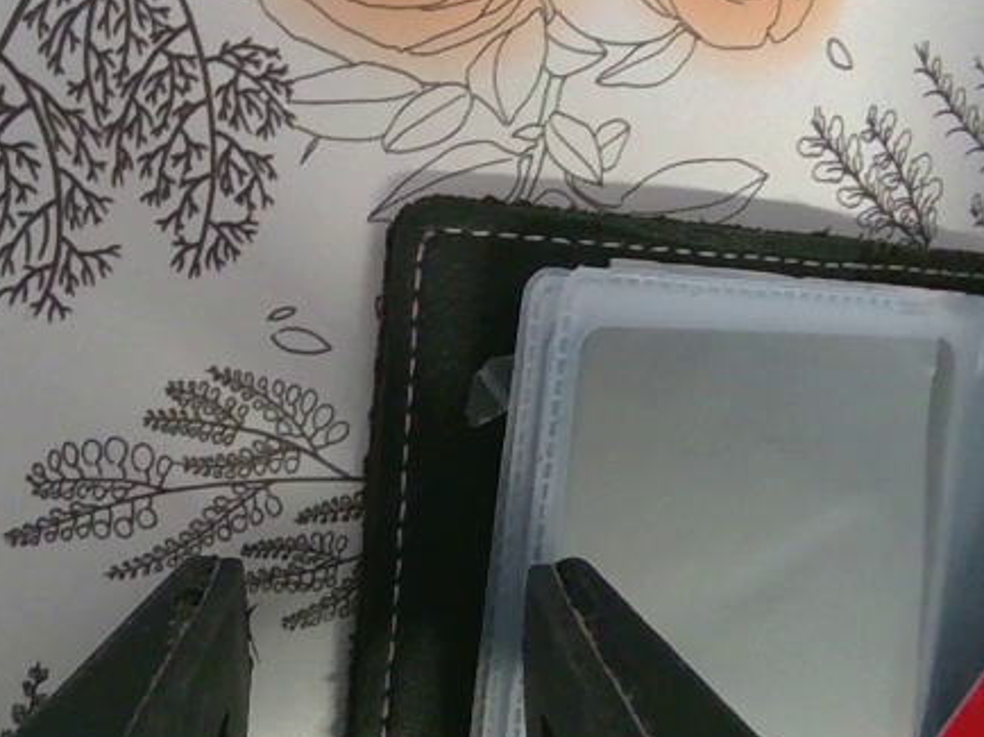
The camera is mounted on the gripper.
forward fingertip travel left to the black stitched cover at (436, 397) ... 1.5 centimeters
